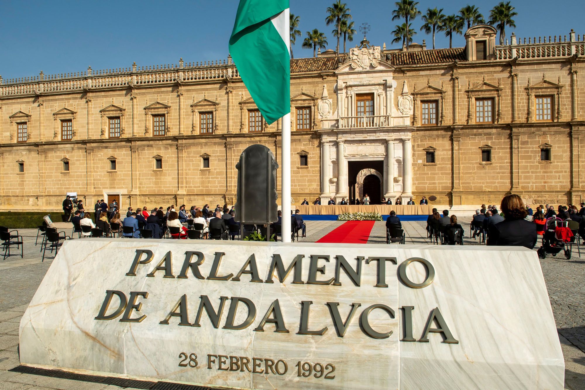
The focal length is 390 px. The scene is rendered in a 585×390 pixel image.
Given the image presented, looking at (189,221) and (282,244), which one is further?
(189,221)

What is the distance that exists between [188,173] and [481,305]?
27958mm

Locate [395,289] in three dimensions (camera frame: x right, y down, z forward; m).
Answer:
(0.82, 0.76, 3.11)

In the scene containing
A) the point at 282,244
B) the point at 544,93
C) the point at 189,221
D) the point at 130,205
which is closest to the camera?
the point at 282,244

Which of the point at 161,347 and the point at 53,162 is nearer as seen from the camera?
the point at 161,347

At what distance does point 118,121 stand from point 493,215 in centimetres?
2861

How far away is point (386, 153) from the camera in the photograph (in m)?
25.8

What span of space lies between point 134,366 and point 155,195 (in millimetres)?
27799

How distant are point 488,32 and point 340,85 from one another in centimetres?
1012

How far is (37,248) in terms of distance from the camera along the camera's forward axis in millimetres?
12180

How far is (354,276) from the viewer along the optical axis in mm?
3217

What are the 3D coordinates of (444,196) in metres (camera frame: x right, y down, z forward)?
(9.97, 0.10, 25.48)

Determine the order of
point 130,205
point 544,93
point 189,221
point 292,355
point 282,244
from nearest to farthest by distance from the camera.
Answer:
1. point 292,355
2. point 282,244
3. point 189,221
4. point 544,93
5. point 130,205

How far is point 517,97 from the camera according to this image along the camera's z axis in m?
24.8

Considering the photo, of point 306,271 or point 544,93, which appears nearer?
point 306,271

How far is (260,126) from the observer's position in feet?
93.6

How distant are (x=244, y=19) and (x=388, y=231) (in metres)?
7.39

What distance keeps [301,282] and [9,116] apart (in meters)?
38.0

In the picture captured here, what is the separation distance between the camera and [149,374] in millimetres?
3256

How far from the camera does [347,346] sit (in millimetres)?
2953

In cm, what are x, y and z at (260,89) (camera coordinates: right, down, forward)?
(-46, -153, 564)

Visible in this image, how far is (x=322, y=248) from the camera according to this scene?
343 centimetres

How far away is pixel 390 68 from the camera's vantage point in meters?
25.9
